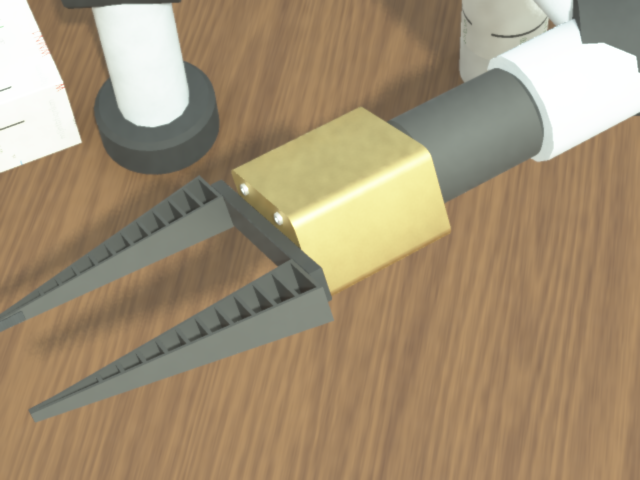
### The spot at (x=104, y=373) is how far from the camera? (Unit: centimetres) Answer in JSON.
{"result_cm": 50.9}

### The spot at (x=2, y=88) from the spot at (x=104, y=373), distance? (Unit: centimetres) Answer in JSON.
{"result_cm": 47.1}

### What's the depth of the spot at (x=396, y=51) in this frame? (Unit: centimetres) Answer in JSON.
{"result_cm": 102.4}

